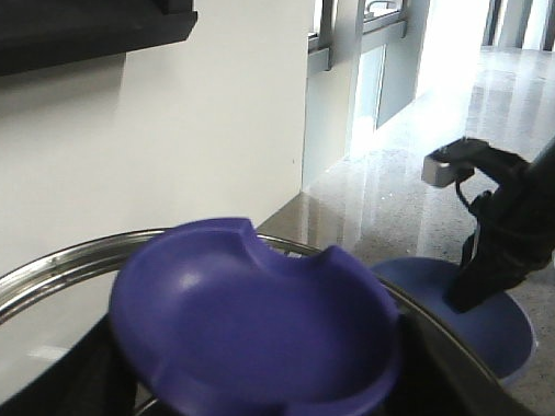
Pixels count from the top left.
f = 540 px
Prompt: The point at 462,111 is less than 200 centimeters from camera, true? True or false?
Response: true

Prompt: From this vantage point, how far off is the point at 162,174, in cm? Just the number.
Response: 55.5

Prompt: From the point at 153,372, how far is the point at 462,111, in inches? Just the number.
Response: 54.9

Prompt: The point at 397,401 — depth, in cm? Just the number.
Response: 11.0

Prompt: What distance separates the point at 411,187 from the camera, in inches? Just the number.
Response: 36.6

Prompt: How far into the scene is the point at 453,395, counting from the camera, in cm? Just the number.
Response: 8.5

